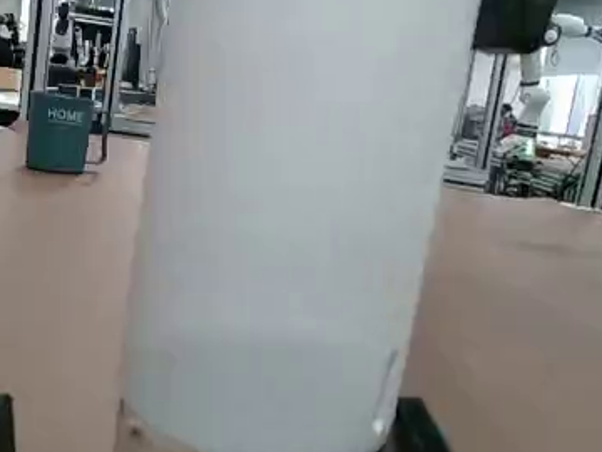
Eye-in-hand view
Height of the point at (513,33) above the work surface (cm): 16.9
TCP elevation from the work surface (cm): 6.1
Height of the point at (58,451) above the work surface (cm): 0.0
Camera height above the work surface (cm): 13.7
